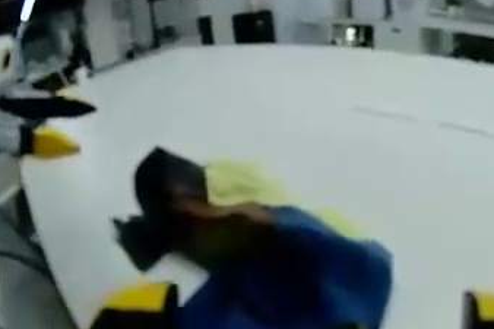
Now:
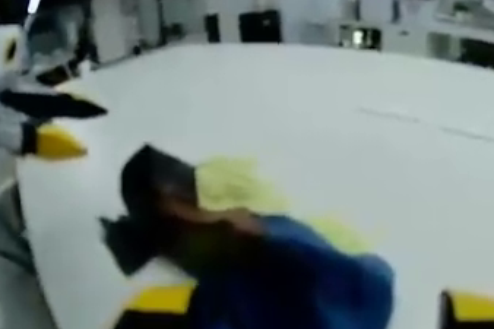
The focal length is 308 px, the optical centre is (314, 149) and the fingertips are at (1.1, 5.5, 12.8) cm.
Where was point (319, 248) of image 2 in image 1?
[326, 235]
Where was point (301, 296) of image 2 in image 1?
[309, 279]
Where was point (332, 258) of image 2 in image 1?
[338, 243]
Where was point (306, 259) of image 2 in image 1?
[313, 245]
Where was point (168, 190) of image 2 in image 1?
[180, 190]
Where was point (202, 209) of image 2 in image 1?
[212, 205]
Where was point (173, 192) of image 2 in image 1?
[184, 191]
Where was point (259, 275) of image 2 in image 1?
[269, 262]
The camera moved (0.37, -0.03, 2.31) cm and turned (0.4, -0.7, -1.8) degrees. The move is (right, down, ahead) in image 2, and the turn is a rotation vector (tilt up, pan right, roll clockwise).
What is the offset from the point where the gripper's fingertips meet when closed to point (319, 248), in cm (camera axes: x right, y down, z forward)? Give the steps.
Match in image 1: (326, 235)
Lens distortion: too large to triangulate
Estimated depth ≈ 17.3 cm
Right of the camera ≈ 0.3 cm
Down from the camera ≈ 5.8 cm
From the fingertips = (right, down, depth) − fingertips = (0.3, 5.8, 17.3) − (1.1, 5.5, 12.8) = (-0.8, 0.3, 4.5) cm
Between the fingers? no
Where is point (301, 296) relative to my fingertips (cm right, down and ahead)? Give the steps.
Match in image 1: (309, 279)
Lens distortion: too large to triangulate
Estimated depth ≈ 16.6 cm
Right of the camera ≈ -0.7 cm
Down from the camera ≈ 8.6 cm
From the fingertips = (right, down, depth) − fingertips = (-0.7, 8.6, 16.6) − (1.1, 5.5, 12.8) = (-1.8, 3.1, 3.8) cm
Between the fingers? no
